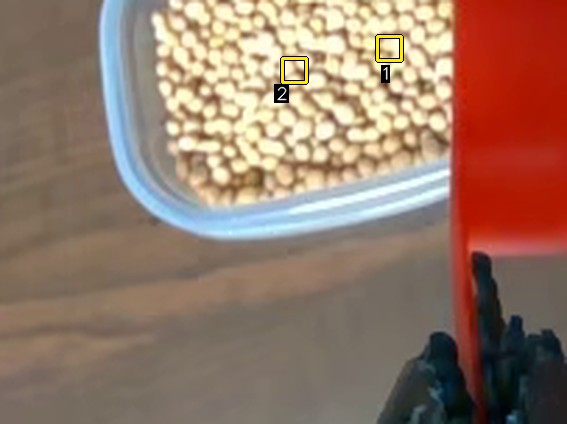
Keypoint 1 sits 12.5 inches from the camera.
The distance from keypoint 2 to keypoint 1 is 1.4 inches.
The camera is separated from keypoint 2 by 13.0 inches.
